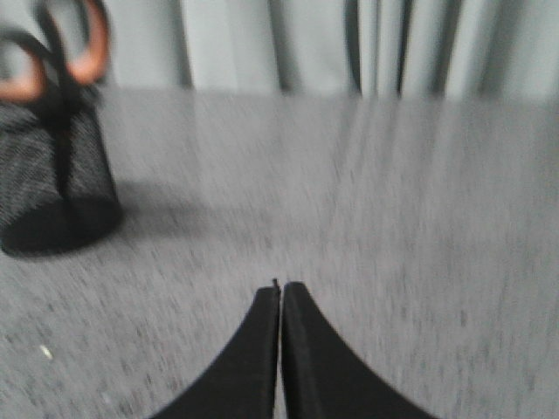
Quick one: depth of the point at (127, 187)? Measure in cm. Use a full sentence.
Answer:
The distance between the lens and the point at (127, 187) is 36.4 centimeters.
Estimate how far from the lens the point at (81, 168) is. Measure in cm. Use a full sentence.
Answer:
The camera sees the point at (81, 168) at a depth of 27.1 centimeters.
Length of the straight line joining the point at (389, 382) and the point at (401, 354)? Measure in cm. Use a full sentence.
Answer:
The direct distance between the point at (389, 382) and the point at (401, 354) works out to 1.7 centimeters.
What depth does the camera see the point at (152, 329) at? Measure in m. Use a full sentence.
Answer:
The distance from the camera to the point at (152, 329) is 0.226 meters.
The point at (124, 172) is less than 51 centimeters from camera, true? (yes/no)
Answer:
yes
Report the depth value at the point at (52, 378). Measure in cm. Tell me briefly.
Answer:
The point at (52, 378) sits 20.0 centimeters from the camera.
